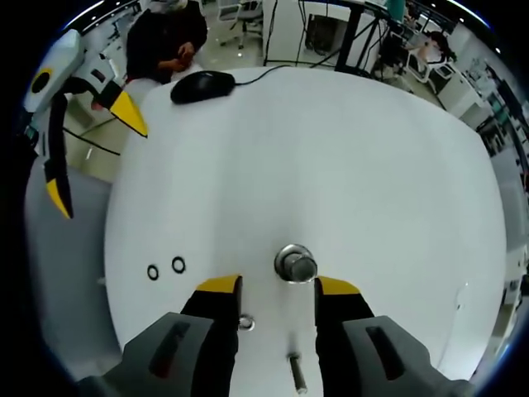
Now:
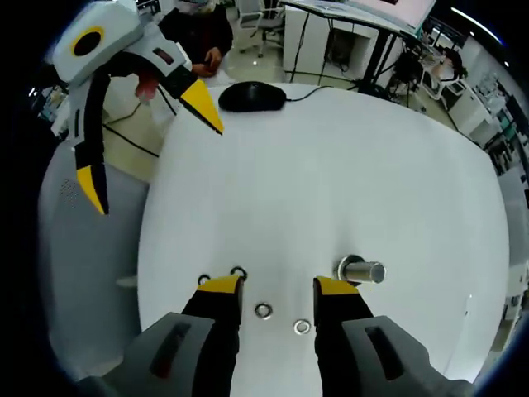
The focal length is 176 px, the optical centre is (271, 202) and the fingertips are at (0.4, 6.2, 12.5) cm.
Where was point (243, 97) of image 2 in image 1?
[193, 87]
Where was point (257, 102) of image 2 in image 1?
[207, 90]
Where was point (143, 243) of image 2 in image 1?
[108, 243]
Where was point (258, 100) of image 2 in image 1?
[208, 88]
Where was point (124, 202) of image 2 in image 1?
[91, 203]
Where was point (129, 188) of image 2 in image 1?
[93, 190]
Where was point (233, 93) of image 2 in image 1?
[183, 85]
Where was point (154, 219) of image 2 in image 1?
[117, 219]
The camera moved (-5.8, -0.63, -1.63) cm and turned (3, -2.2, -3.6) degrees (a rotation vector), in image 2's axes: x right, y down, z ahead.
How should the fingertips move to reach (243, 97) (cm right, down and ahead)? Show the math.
Match in image 1: (193, 87)
Lens distortion: too large to triangulate
Depth ≈ 23.7 cm
Right of the camera ≈ -4.3 cm
Down from the camera ≈ -16.4 cm
From the fingertips = (right, down, depth) − fingertips = (-4.3, -16.4, 23.7) − (0.4, 6.2, 12.5) = (-4.7, -22.6, 11.2) cm
Between the fingers? no
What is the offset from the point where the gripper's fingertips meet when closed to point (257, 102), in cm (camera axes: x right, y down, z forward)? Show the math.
Match in image 1: (207, 90)
Lens distortion: too large to triangulate
Depth ≈ 24.1 cm
Right of the camera ≈ -2.1 cm
Down from the camera ≈ -15.6 cm
From the fingertips = (right, down, depth) − fingertips = (-2.1, -15.6, 24.1) − (0.4, 6.2, 12.5) = (-2.5, -21.8, 11.6) cm
Between the fingers? no
